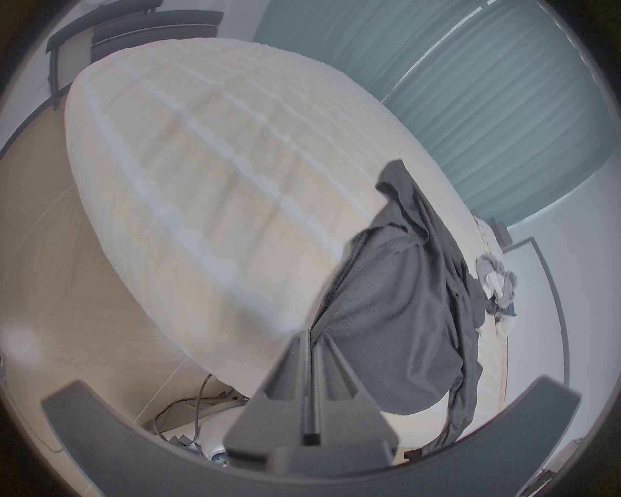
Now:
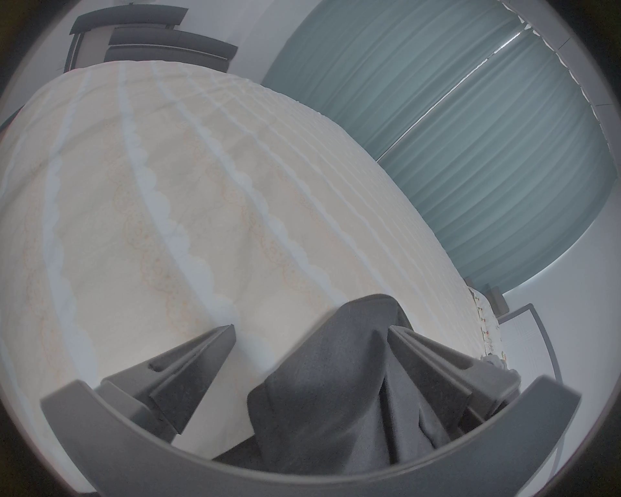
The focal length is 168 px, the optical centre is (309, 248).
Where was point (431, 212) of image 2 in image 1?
[436, 148]
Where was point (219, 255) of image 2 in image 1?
[334, 137]
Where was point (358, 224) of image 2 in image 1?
[378, 139]
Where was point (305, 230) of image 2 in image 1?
[356, 136]
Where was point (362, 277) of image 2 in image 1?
[385, 160]
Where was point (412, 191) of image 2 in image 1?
[416, 128]
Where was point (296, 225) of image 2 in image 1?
[352, 134]
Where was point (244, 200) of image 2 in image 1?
[330, 121]
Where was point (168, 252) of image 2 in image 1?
[318, 133]
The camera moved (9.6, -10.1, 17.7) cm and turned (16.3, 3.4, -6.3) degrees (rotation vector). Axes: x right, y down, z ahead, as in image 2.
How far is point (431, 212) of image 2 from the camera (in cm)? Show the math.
Match in image 1: (436, 148)
Lens distortion: too large to triangulate
Estimated depth ≈ 117.2 cm
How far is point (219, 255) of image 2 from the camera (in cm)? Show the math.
Match in image 1: (334, 137)
Lens distortion: too large to triangulate
Estimated depth ≈ 9.9 cm
